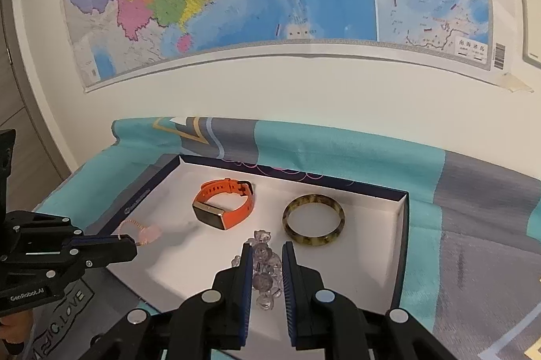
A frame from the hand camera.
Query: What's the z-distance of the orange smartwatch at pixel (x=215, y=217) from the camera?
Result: Depth: 23.6 centimeters.
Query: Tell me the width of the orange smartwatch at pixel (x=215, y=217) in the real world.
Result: Just about 6.5 centimeters.
